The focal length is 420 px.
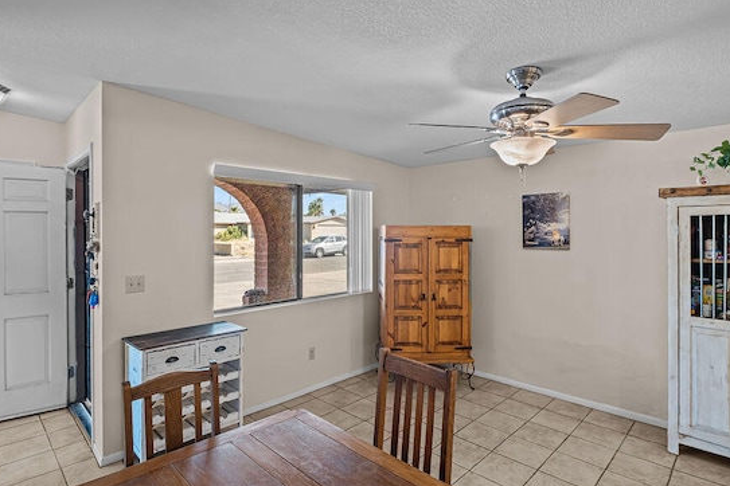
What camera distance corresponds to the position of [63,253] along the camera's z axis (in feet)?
11.4

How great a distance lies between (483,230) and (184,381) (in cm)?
348

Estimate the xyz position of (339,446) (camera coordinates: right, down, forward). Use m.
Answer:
(-0.10, 0.77, 1.58)

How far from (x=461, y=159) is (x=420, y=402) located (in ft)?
10.8

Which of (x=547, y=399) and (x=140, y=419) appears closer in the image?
(x=140, y=419)

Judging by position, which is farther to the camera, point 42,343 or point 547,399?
point 547,399

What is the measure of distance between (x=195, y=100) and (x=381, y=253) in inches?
91.2

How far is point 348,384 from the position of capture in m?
4.24

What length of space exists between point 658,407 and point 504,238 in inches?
74.3

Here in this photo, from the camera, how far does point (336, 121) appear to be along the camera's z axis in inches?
129

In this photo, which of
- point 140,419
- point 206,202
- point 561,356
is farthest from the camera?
point 561,356

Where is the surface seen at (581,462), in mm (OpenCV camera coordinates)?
(1467, 1492, 2875)

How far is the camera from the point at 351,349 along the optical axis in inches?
175

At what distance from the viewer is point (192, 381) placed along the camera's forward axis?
1.73m

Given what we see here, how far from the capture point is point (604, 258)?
370 centimetres

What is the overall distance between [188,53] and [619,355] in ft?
13.0

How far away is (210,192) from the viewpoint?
3.16 metres

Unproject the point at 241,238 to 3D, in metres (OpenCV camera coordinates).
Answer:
(-1.09, -0.04, 3.62)

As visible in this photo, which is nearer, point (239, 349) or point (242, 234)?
point (239, 349)

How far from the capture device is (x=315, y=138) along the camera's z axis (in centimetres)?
382

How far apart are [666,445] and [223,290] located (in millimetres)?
3565

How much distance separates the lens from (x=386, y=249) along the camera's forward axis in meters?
4.15

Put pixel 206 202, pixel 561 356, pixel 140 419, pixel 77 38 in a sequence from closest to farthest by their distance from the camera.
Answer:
pixel 77 38, pixel 140 419, pixel 206 202, pixel 561 356
